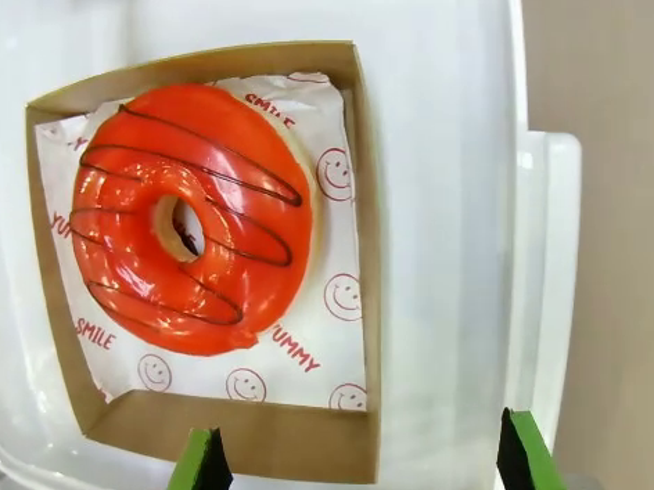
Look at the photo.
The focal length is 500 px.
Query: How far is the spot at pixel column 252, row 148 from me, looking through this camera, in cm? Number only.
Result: 14.4
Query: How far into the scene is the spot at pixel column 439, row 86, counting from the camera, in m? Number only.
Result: 0.156
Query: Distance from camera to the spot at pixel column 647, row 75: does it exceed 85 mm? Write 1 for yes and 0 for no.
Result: 1
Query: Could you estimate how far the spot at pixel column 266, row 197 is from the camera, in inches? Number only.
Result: 5.7
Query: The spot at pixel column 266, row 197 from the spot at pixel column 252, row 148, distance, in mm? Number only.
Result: 15
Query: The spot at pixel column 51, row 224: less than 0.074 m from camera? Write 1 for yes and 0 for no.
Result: 0
